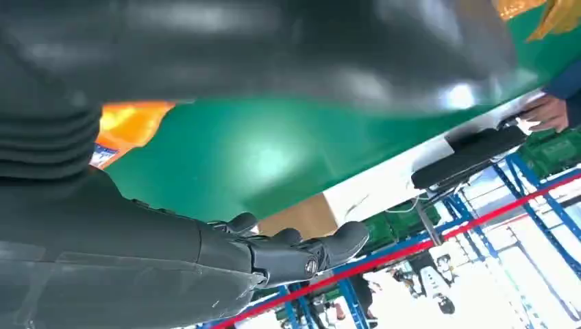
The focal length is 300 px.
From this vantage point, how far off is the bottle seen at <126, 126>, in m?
0.318 meters, roughly.
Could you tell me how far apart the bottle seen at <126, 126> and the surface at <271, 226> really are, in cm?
Roughly 57.9 centimeters in a straight line.
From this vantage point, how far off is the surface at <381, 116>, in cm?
Approximately 57.5 centimeters.
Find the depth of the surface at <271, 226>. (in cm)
Close to 84.2 centimeters.
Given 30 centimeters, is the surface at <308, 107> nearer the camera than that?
nope
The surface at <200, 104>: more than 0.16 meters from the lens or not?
yep
